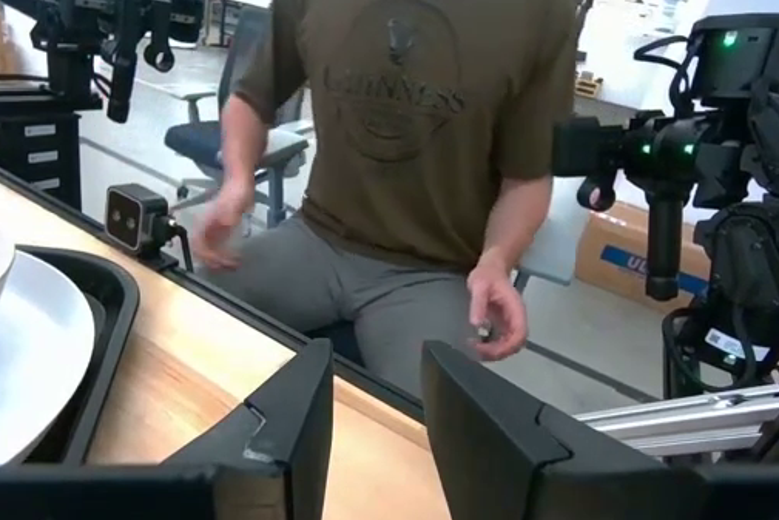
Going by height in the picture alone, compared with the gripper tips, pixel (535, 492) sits lower.
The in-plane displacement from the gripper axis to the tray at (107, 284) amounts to 17.1 cm left and 7.3 cm down.
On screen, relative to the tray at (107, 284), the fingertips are lower.
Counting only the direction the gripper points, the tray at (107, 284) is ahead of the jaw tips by 23.3 cm.
